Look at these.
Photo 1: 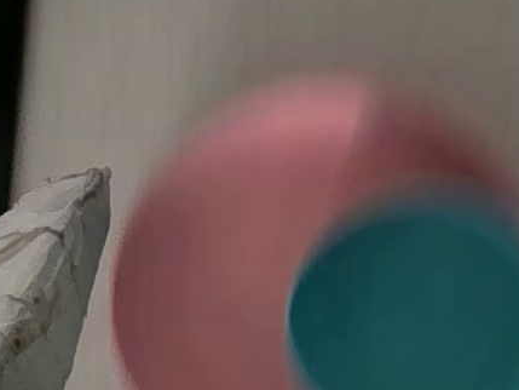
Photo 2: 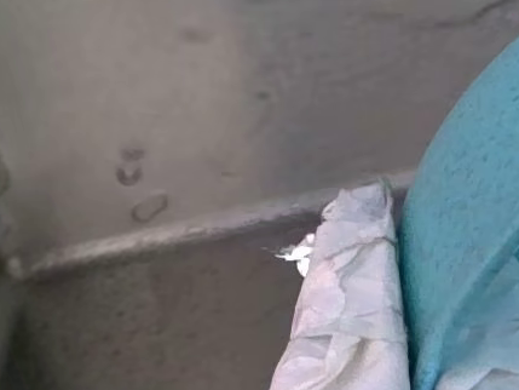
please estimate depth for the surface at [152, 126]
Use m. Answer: Roughly 0.440 m from the viewpoint.
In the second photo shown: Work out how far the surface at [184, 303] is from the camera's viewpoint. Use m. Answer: It's 0.413 m away.
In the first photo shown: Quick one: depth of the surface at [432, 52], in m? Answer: Approximately 0.357 m.
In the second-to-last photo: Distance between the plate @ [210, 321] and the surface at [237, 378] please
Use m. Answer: I'd say 0.030 m.
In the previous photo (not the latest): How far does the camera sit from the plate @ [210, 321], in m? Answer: Roughly 0.371 m from the viewpoint.
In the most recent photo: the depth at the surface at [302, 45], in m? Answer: Looks like 0.434 m.
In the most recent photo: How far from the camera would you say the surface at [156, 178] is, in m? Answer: Estimated at 0.450 m.
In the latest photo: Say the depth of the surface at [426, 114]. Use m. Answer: The depth is 0.450 m.
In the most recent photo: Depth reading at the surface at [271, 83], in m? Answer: About 0.438 m from the camera.
